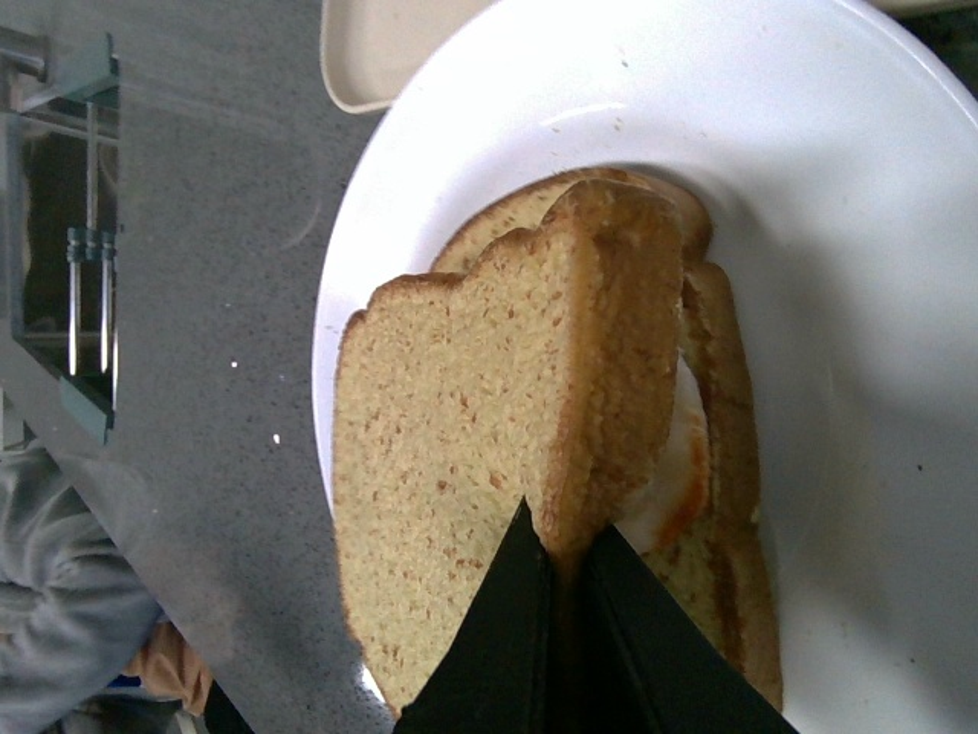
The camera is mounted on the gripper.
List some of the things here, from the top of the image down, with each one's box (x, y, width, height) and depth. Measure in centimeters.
1. white plate: [313, 0, 665, 734]; 11.4 cm
2. beige plastic tray: [321, 0, 654, 113]; 26.4 cm

